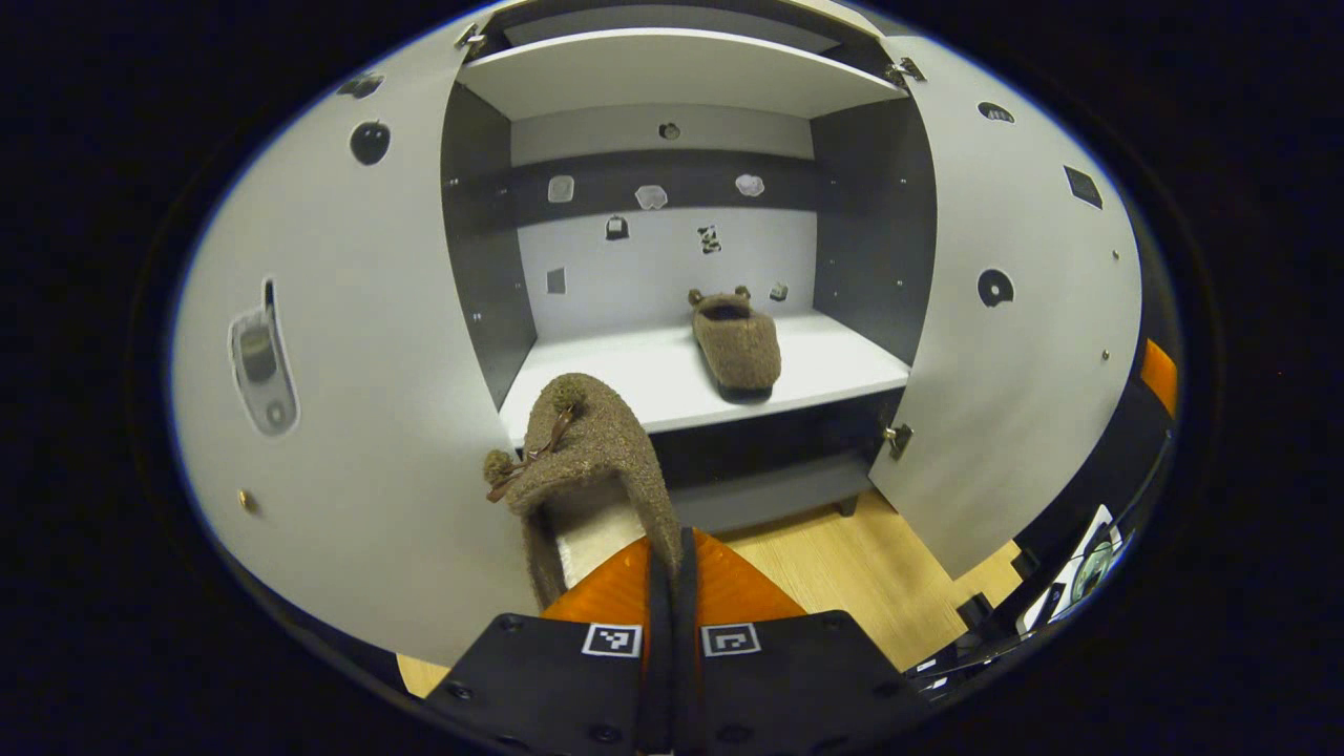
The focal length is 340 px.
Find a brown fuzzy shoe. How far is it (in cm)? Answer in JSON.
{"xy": [735, 329], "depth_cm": 29.6}
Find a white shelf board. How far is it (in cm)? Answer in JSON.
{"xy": [646, 363], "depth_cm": 40.5}
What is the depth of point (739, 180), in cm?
44.7
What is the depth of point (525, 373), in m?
0.40
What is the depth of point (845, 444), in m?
0.47
